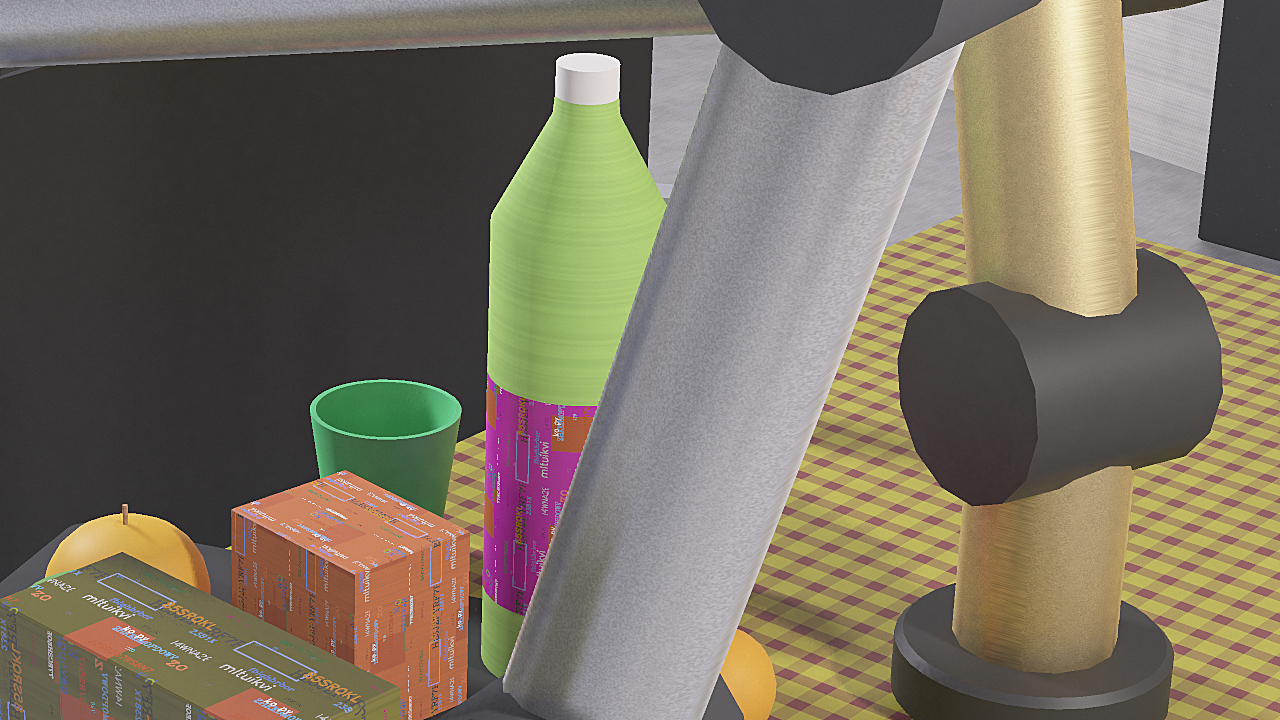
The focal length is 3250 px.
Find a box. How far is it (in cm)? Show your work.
Pixel: (361, 583)
Edge pixels: (252, 502), (467, 647)
Size in pixels = sqrt((467 - 252)^2 + (647 - 502)^2) = 259 px
Actual size ≈ 12.5 cm
Depth = focal length * actual size / size in pixels = 3250 * 12.5 / 259 = 156.9 cm
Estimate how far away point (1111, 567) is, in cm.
155.9
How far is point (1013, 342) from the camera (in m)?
1.481
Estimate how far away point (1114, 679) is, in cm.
156.1
